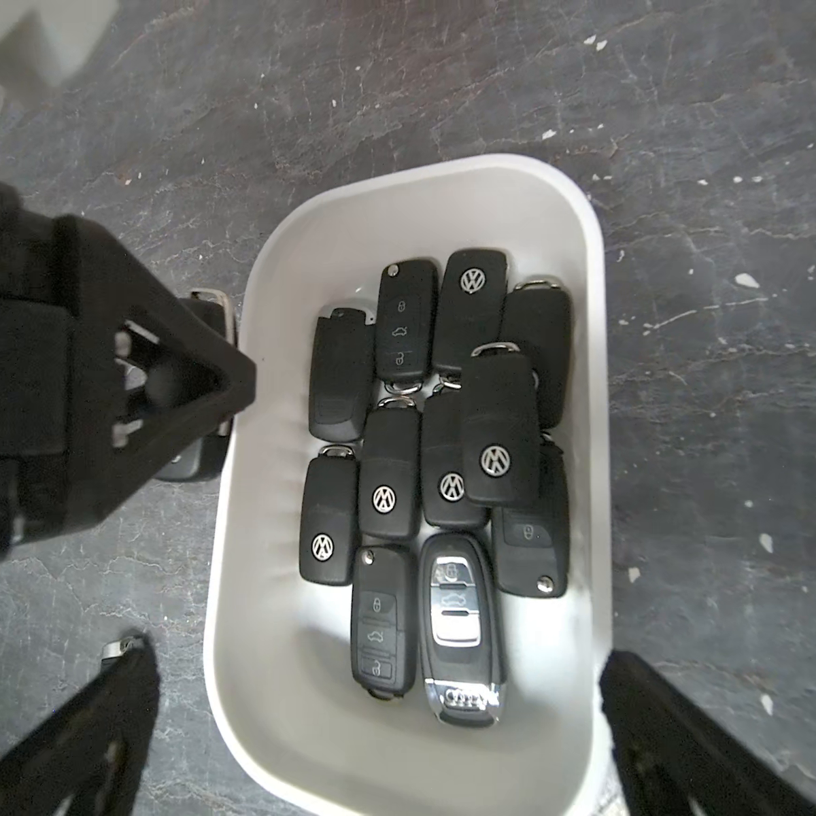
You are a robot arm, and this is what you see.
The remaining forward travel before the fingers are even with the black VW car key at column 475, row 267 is 17.8 centimetres.
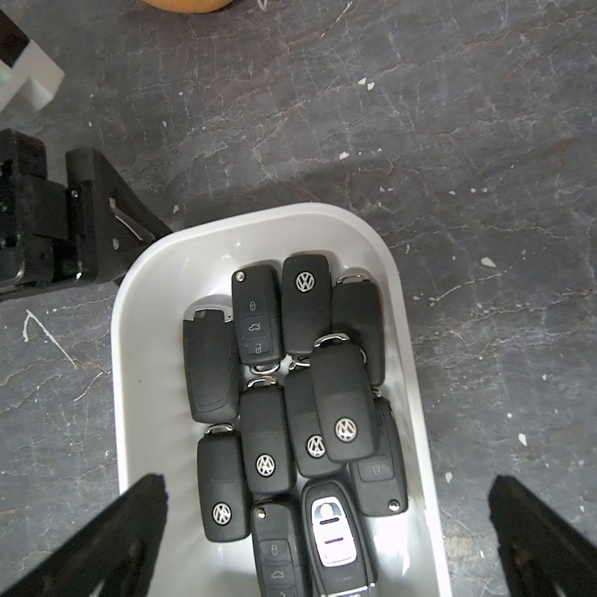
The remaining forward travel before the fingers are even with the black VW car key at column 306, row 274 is 14.2 centimetres.
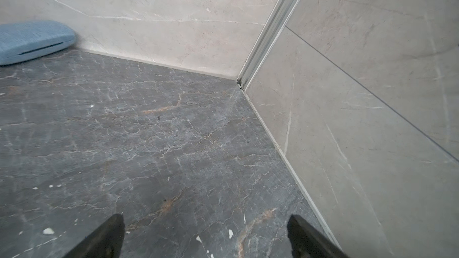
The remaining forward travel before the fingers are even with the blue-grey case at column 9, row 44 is 22.4 centimetres.
